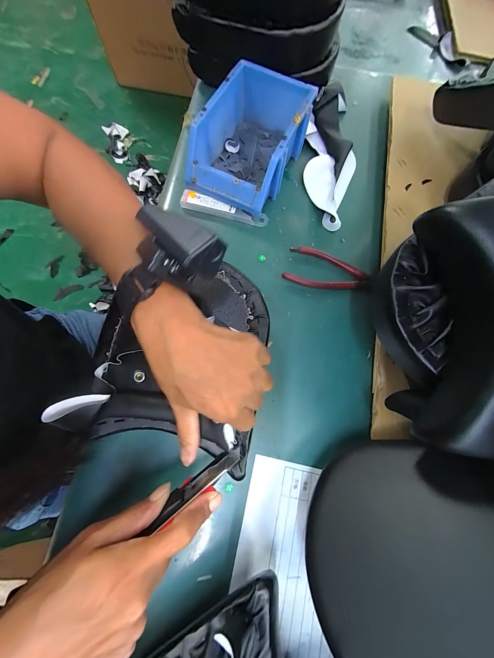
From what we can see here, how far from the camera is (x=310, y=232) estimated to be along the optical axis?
0.35 m

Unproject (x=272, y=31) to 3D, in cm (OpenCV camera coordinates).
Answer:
(3.5, -40.5, 32.5)

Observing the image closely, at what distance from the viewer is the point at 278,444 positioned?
0.28m

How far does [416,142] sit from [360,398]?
0.42 meters

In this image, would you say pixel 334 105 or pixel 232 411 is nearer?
pixel 232 411

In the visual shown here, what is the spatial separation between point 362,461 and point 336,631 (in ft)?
0.39

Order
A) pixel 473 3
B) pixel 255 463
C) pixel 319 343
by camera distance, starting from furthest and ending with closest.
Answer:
pixel 473 3 > pixel 319 343 > pixel 255 463

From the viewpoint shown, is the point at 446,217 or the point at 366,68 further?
the point at 366,68

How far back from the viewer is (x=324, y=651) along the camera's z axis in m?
0.23

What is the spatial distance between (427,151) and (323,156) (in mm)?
165

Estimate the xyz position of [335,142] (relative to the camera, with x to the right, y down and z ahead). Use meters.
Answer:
(0.145, -0.307, 0.391)

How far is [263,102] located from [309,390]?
43.2 cm

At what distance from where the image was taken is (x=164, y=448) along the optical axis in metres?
0.27

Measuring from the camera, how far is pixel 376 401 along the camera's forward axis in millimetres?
281

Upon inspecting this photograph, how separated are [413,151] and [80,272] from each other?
4.132 feet

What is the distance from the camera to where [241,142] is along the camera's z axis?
39.2cm

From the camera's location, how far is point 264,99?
1.188ft

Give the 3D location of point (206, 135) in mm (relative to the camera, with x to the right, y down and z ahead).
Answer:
(-56, -273, 336)

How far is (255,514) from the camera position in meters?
0.26

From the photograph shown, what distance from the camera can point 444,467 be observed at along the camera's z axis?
197mm

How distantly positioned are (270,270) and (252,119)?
0.26 m

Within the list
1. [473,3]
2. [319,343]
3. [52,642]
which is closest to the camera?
[52,642]
